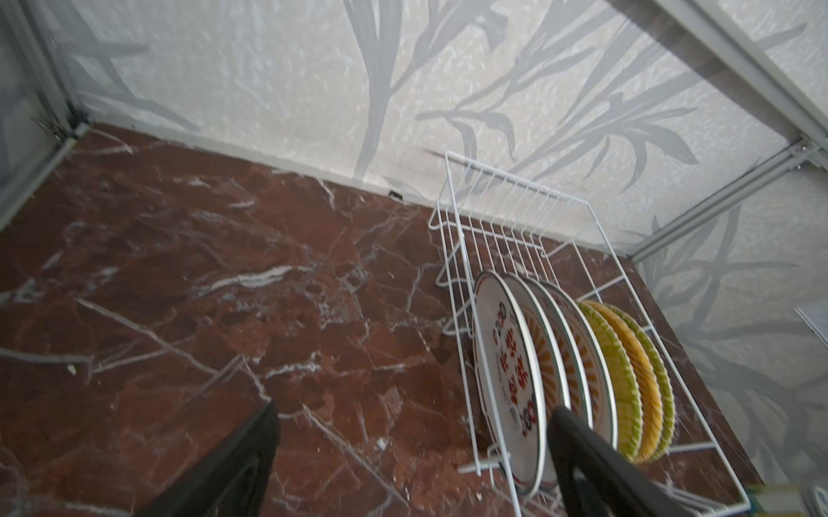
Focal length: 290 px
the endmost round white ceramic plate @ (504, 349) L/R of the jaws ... right
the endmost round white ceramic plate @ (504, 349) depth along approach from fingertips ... 0.17 m
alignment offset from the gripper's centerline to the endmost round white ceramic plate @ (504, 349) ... right: 0.09 m / down: 0.13 m
